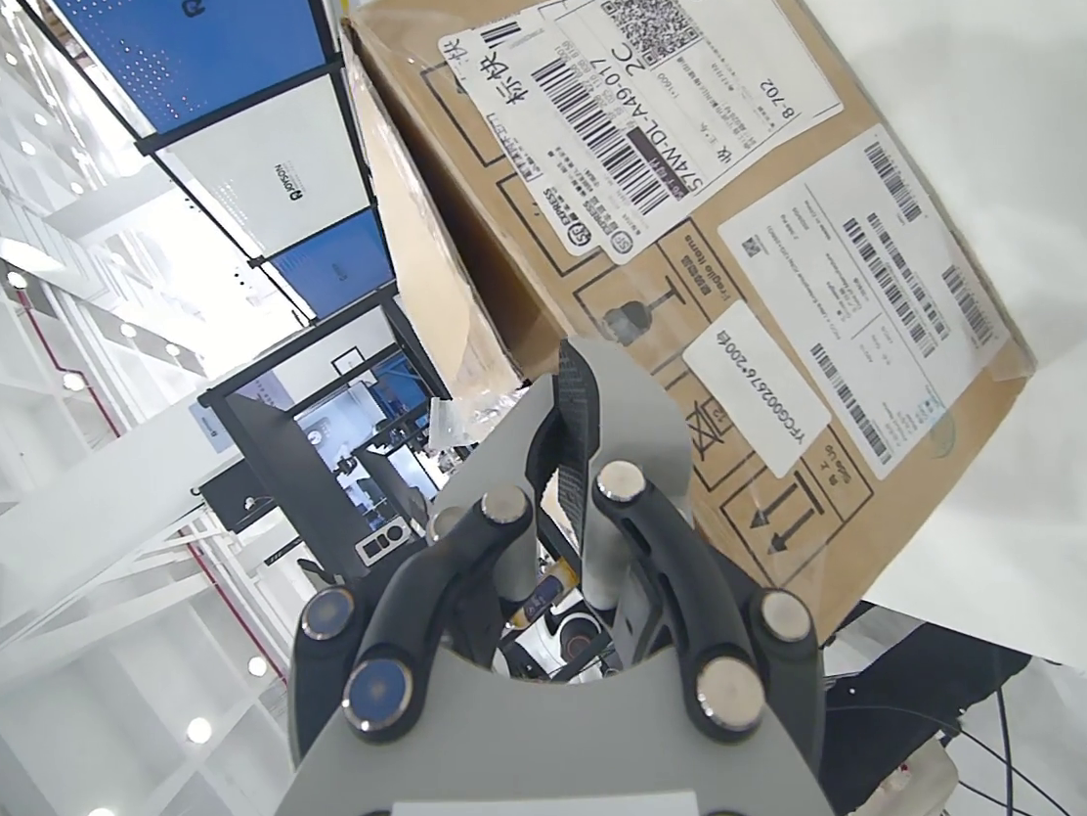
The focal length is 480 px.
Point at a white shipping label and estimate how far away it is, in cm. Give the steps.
Position in the image: (849, 254)
Edge pixels: (798, 175), (947, 405)
Span in pixels = √((947 − 798)² + (405 − 175)²) = 274 px
Physical span ≈ 10.4 cm
Depth = focal length × physical span ÷ span in pixels = 480 × 10.4 ÷ 274 = 18.2 cm
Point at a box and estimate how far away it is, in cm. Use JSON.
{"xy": [641, 147], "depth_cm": 15.1}
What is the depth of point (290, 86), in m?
2.46
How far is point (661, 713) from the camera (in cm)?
5.7
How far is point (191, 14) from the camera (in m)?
1.83
